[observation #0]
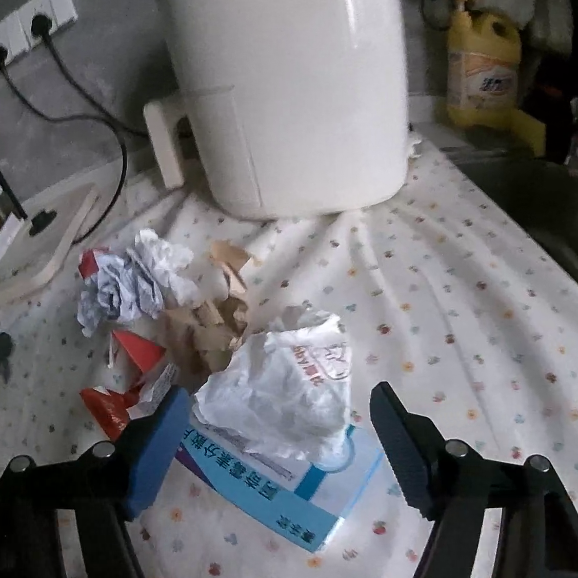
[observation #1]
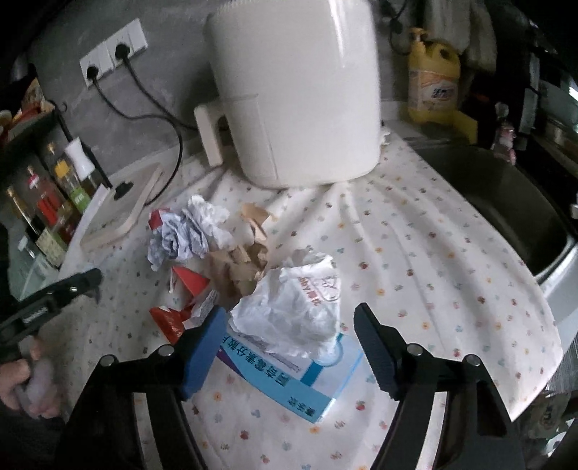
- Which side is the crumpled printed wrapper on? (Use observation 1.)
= left
